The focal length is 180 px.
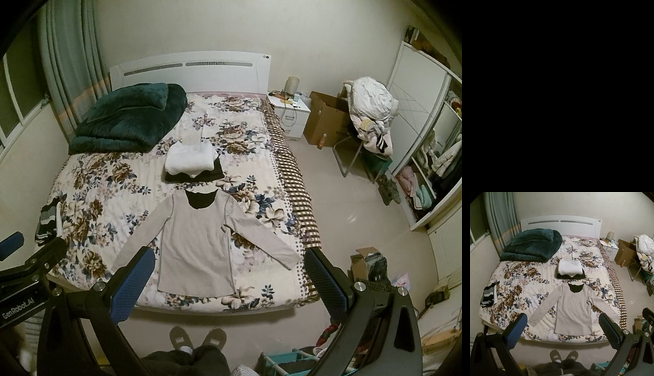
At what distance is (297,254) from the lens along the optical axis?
0.74 meters

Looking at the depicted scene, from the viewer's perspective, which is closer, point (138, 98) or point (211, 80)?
point (138, 98)

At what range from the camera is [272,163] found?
1061 mm

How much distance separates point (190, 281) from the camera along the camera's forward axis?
677 millimetres

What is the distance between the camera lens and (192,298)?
0.64 meters

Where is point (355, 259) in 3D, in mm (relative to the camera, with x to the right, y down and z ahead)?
(1051, 525, 1148)

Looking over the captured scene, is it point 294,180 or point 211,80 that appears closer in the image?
point 294,180

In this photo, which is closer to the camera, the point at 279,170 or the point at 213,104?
the point at 279,170

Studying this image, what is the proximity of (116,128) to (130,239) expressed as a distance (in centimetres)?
80.9

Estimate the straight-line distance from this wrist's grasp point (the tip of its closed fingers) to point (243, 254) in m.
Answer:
0.65

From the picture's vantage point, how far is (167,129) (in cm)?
118.7

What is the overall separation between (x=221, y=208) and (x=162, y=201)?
0.30 metres

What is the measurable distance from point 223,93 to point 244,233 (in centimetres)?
156.1

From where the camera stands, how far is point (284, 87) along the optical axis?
1.79 meters

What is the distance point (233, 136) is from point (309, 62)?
146.1cm

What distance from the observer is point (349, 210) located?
150.1cm

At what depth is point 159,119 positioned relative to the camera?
3.770ft

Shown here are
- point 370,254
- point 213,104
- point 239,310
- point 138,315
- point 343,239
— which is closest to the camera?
point 239,310

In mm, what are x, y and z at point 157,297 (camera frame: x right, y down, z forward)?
(-306, 430, 628)

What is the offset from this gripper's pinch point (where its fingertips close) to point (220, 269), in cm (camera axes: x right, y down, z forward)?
(-3.8, 26.7, 57.3)

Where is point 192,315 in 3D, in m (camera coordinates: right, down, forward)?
(-0.232, 0.763, 0.939)

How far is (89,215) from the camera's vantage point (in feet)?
2.54

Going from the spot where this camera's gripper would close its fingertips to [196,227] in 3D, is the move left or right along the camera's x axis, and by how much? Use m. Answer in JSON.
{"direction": "left", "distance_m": 0.155}

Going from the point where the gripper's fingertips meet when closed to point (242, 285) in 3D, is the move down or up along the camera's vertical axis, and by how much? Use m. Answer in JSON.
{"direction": "down", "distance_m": 0.337}

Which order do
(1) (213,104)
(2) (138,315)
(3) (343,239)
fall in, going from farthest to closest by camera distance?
1. (1) (213,104)
2. (3) (343,239)
3. (2) (138,315)

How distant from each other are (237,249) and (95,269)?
28.06 inches

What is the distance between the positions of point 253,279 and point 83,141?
152.1cm
